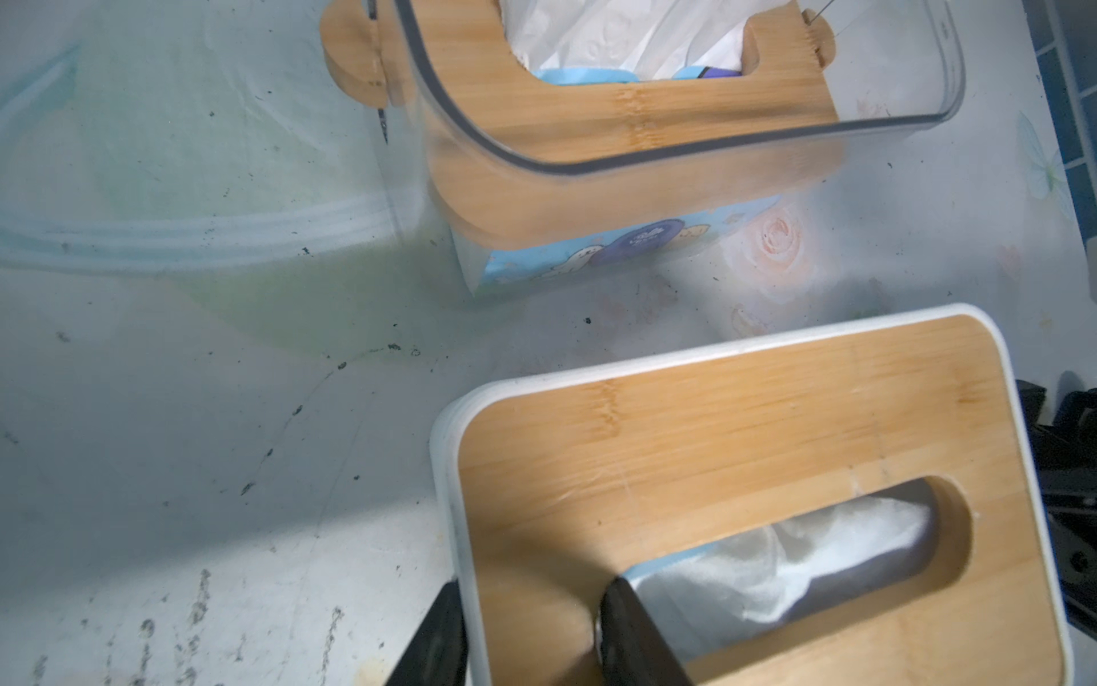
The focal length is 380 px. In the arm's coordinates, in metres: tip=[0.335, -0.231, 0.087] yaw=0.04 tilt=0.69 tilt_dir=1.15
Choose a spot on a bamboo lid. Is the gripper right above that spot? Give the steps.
Bamboo lid: at (741, 427)
Going straight down, the gripper lands at: (536, 585)
Offset right in the picture ≈ 0.049 m
Offset up in the picture ≈ 0.036 m
Picture right, in the arm's axes = (cos(yaw), sin(yaw)) = (cos(0.04), sin(0.04)) = (0.999, 0.040)
Picture up, in the arm's axes = (-sin(yaw), cos(yaw)) = (-0.040, 0.999)
Move = offset right * picture right + offset up * picture up = 0.049 * (0.999, 0.040) + 0.036 * (-0.040, 0.999) = (0.048, 0.038) m
New position = tip + move = (0.335, -0.231) + (0.048, 0.038) = (0.383, -0.193) m
Length of the move = sqrt(0.048^2 + 0.038^2) = 0.061 m
Lined up (within 0.02 m)? 0.061 >= 0.02, so no
